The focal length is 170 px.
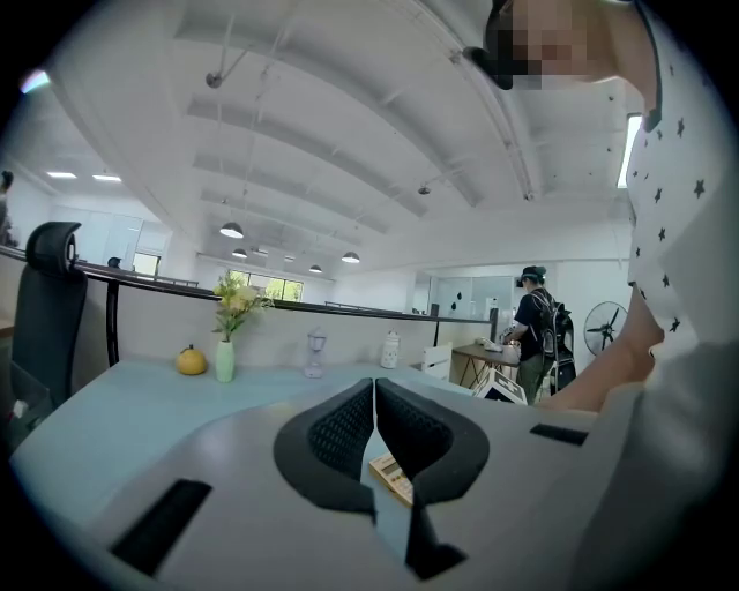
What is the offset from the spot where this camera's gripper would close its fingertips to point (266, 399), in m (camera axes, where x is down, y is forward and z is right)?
(0.230, 0.276, -0.289)

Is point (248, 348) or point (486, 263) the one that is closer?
point (248, 348)

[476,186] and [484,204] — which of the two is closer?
[476,186]

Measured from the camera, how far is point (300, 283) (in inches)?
197.66

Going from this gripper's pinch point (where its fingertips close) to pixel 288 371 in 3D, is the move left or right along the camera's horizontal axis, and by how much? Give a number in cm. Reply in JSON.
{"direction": "left", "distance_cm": 32.3}

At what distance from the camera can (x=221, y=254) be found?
4.348 m

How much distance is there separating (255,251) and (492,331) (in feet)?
21.181

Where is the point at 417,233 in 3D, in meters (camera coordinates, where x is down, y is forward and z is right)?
(-1.693, 4.620, 1.291)

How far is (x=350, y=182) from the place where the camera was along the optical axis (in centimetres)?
343.6

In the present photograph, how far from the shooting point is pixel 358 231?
5.312m

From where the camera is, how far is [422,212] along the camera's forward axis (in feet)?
13.932

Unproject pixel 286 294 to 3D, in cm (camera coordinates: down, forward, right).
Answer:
(1.1, 479.3, -244.0)

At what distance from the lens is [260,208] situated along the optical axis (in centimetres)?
404.1

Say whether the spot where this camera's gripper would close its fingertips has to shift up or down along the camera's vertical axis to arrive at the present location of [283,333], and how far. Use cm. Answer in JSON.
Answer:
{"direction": "down", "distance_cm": 9.8}

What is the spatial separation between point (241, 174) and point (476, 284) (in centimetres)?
653.3

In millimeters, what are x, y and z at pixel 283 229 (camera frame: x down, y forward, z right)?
(-2027, 4890, -2700)

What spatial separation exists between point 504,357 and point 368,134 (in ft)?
11.465

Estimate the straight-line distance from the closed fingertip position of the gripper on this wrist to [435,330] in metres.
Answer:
1.334

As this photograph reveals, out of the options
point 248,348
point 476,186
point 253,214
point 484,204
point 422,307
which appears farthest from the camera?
point 422,307

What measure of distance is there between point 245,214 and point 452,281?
6454mm

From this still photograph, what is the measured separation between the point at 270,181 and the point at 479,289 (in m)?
6.034

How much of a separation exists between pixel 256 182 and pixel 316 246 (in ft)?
9.055

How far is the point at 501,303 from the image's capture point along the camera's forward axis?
4.016 m

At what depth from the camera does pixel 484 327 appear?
6.953 ft

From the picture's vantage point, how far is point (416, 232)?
15.219 feet

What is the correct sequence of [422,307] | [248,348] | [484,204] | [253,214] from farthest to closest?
[422,307], [253,214], [484,204], [248,348]
